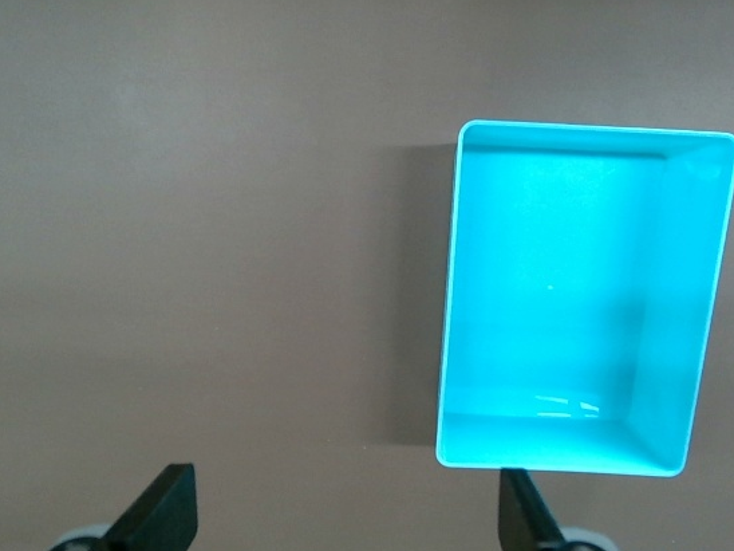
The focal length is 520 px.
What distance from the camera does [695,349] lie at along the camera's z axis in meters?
0.473

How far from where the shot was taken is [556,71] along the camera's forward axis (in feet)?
1.725

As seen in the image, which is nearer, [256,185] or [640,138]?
[640,138]

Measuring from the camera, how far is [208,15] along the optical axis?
0.535 meters

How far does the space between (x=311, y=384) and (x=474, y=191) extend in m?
0.280

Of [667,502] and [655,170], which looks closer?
[655,170]

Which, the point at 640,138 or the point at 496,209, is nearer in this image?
the point at 640,138

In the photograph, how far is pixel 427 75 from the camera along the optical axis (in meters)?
0.533

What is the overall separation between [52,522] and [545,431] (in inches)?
23.61

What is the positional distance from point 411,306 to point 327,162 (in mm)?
179

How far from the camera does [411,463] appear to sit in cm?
60.0

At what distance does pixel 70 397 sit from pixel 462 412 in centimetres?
45.5

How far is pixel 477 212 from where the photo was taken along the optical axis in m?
0.549

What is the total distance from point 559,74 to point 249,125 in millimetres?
323

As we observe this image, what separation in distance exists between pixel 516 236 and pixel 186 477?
0.466 m

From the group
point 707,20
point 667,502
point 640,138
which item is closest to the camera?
point 640,138

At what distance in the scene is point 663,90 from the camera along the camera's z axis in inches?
20.58

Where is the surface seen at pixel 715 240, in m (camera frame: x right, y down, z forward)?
(0.321, -0.032, 0.462)

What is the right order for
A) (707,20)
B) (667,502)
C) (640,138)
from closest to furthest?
(640,138) < (707,20) < (667,502)

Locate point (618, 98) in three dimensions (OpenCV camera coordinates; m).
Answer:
(0.259, -0.182, 0.526)

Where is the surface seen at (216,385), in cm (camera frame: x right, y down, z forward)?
(-17.3, 12.6, 59.7)

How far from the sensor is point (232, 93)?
54.6 centimetres

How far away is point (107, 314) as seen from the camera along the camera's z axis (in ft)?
1.936
